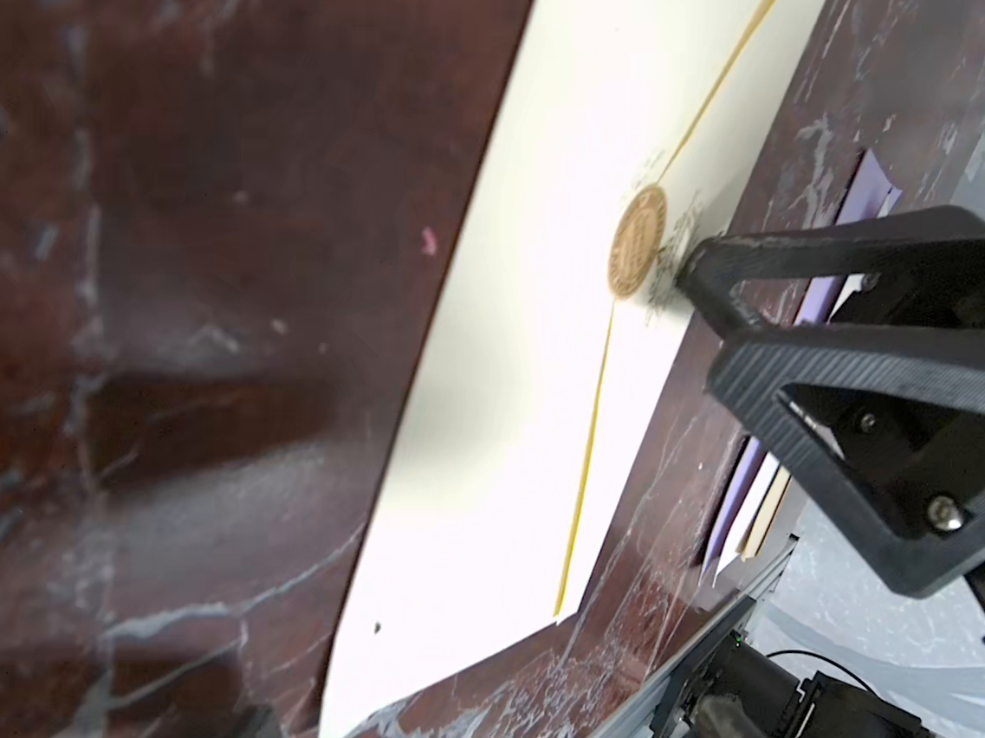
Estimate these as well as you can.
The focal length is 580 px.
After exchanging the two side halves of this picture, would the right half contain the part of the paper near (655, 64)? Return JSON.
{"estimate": "no"}
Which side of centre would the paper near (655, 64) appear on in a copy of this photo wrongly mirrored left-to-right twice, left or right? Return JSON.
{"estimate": "right"}
